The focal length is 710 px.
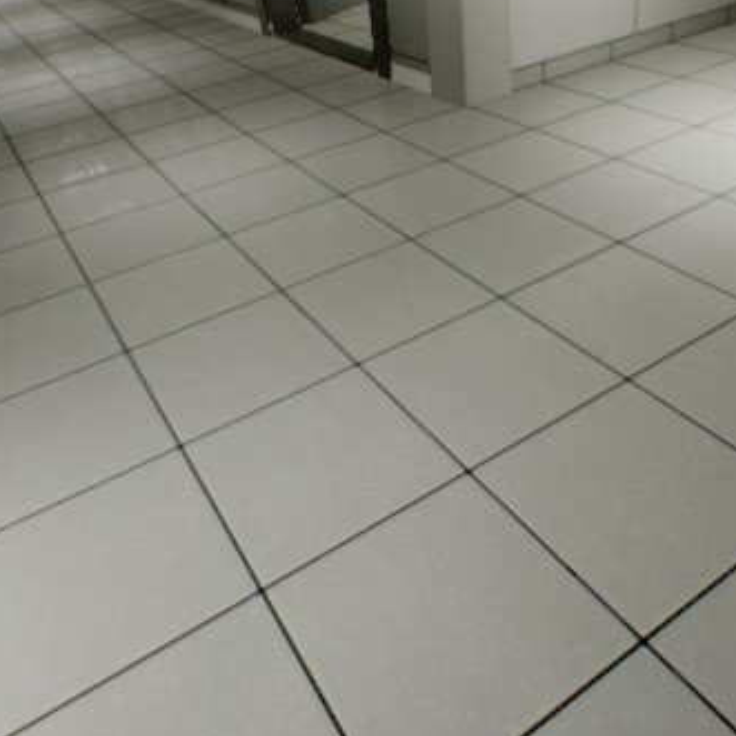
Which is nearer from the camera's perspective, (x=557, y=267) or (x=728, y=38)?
(x=557, y=267)

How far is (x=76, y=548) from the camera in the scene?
5.19 ft

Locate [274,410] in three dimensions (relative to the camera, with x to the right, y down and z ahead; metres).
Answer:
(-0.23, 0.10, 1.85)

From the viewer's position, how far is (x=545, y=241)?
92.4 inches

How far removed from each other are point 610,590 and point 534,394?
1.84 ft

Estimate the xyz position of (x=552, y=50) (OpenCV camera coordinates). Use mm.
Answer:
(987, -1697, 3615)

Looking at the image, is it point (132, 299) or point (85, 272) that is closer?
point (132, 299)

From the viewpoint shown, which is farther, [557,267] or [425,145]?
[425,145]

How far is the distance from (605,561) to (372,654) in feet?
1.55

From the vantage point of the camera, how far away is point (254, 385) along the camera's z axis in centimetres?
194

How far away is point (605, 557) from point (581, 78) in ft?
10.0

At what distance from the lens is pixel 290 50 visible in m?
4.85

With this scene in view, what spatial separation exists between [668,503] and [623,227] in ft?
3.96

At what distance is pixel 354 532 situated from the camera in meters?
1.51

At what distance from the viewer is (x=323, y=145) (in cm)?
330

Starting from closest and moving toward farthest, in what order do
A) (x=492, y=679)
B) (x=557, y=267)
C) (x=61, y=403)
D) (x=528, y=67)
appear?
(x=492, y=679) → (x=61, y=403) → (x=557, y=267) → (x=528, y=67)

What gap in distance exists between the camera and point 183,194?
9.96 ft

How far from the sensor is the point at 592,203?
8.27 feet

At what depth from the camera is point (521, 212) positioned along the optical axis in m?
2.53

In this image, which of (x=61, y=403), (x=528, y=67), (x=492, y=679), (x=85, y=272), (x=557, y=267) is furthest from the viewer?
(x=528, y=67)

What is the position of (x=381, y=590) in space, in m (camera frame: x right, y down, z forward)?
(0.03, 0.42, 1.39)

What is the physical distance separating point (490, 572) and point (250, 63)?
422cm

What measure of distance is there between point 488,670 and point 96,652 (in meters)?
0.71
